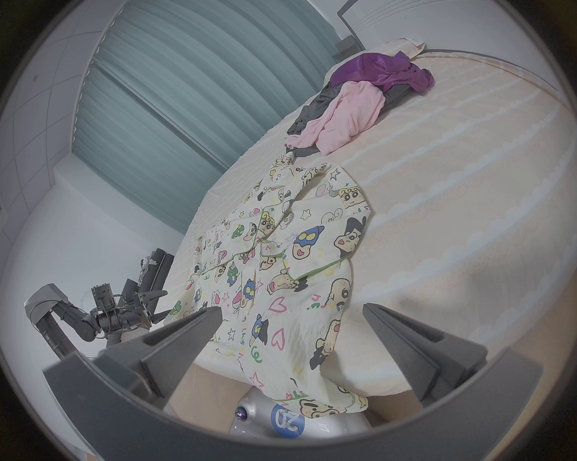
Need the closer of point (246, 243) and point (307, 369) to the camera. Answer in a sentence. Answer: Of point (246, 243) and point (307, 369), the one in front from the camera's view is point (307, 369).
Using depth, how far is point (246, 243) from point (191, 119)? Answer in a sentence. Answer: The estimated distance from point (191, 119) to point (246, 243) is 170.5 centimeters.
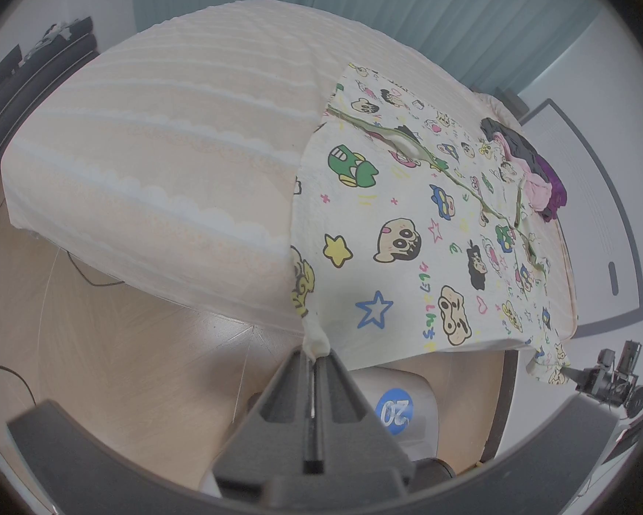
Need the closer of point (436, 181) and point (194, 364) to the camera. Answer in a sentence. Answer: Of point (436, 181) and point (194, 364), the one in front from the camera's view is point (436, 181).
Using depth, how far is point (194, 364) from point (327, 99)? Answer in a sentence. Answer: The estimated distance from point (327, 99) to point (194, 364) is 64.4 centimeters.
